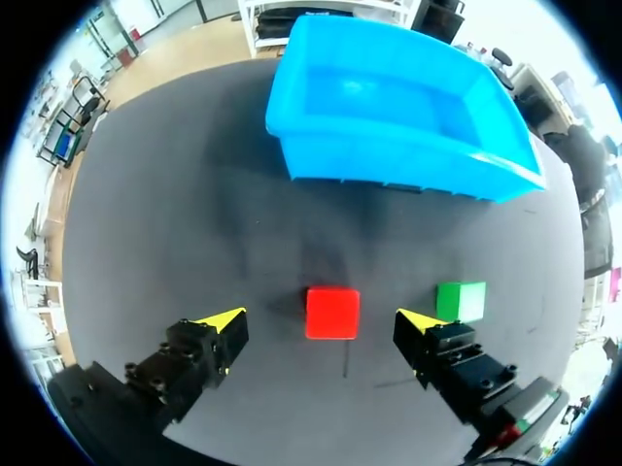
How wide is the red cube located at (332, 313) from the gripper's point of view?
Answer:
roughly 3.0 cm
